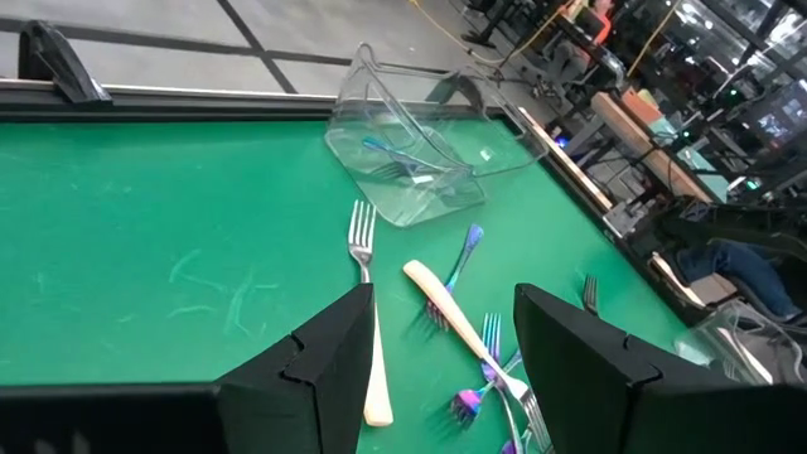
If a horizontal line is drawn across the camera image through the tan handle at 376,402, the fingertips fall above it.
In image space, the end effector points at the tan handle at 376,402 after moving down.
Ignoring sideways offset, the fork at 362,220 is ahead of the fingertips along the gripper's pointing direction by 28.5 centimetres.
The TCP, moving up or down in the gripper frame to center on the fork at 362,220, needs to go 7.2 centimetres down.
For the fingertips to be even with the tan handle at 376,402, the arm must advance 12.5 centimetres.
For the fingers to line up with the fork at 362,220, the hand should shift 5.6 centimetres to the left.
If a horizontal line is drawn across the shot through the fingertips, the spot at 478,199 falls above it.
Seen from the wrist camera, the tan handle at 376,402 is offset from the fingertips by 3.2 centimetres to the left.
